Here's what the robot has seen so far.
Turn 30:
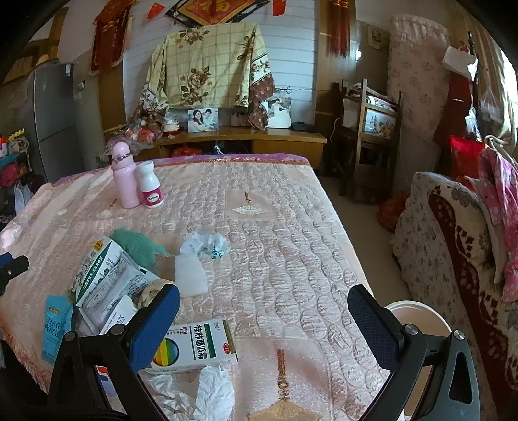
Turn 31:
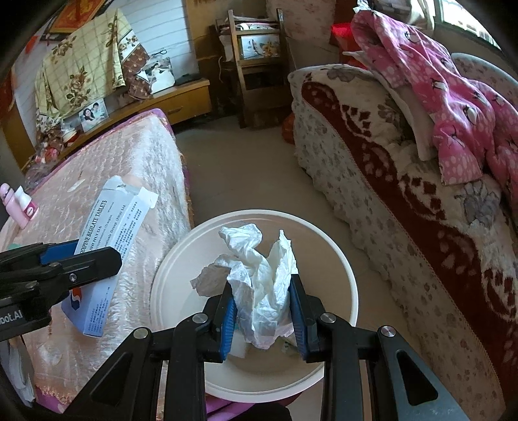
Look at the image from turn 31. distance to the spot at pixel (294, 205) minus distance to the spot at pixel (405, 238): 45.3 cm.
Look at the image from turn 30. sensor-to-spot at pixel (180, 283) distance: 23.9 cm.
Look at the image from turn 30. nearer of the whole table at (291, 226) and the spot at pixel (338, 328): The spot at pixel (338, 328).
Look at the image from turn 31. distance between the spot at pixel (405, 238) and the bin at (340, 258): 24.0 cm.
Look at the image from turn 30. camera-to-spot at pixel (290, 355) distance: 18.9 cm.
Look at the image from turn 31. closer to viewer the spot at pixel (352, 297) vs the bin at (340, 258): The spot at pixel (352, 297).
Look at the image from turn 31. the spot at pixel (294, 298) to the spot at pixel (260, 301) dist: 1.7 cm.
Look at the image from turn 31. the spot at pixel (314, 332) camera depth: 7.1 cm.
